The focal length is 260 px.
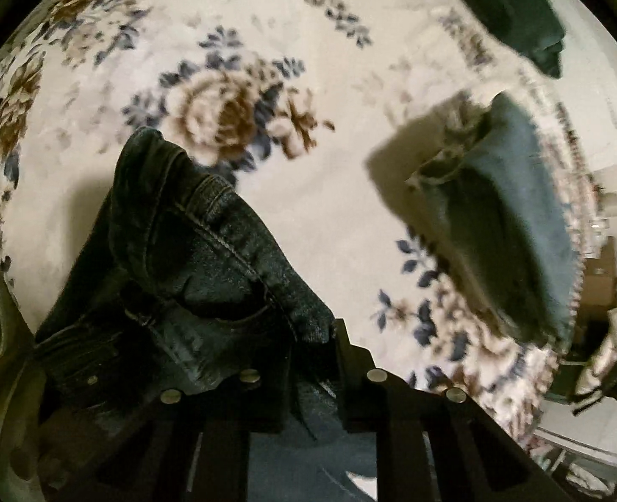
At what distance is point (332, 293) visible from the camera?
235mm

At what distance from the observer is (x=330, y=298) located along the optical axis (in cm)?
23.5

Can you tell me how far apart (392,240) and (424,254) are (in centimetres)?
4.8

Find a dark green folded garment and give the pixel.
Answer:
(521, 16)

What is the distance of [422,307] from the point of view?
267mm

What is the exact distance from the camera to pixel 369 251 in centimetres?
24.7

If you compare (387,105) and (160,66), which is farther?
(387,105)

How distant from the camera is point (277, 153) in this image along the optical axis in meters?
0.220

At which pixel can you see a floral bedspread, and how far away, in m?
(317, 139), 0.234 m

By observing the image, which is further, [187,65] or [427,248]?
[427,248]

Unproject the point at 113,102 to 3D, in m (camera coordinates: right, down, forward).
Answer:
(-0.191, -0.146, 0.168)

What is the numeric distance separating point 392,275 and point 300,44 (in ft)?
0.924

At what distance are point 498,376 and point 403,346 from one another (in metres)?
0.260

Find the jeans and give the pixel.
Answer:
(207,266)

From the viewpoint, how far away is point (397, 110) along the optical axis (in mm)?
269

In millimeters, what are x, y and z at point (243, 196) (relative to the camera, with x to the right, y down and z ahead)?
(-55, -46, 209)

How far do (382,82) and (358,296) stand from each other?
0.847 ft

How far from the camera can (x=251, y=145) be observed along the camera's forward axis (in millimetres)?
213

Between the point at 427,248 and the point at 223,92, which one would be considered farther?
the point at 427,248

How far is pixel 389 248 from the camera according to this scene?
0.255 meters
